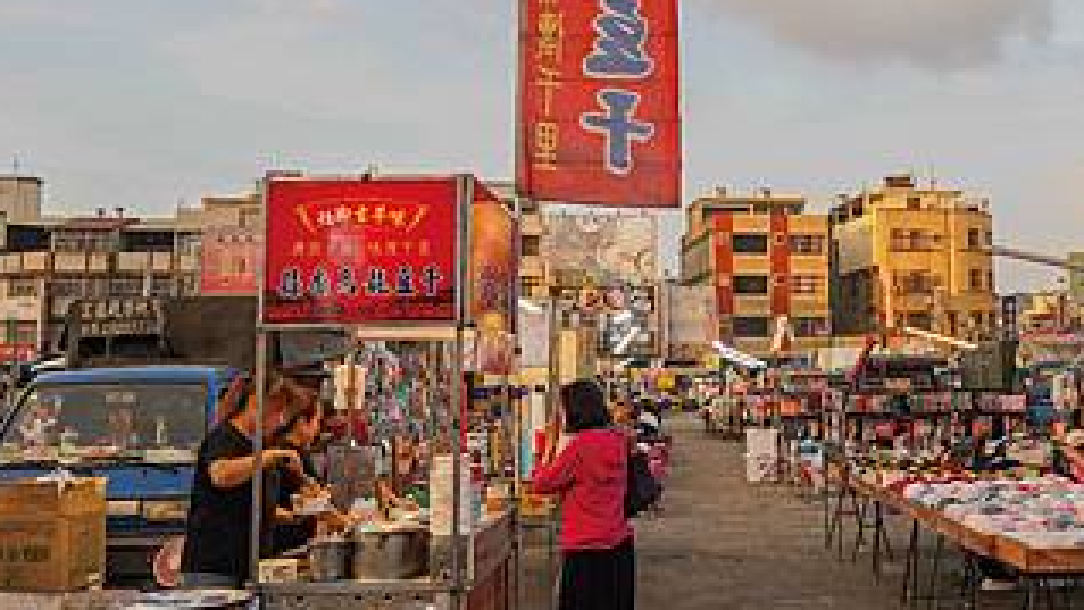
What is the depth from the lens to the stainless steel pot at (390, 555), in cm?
614.5
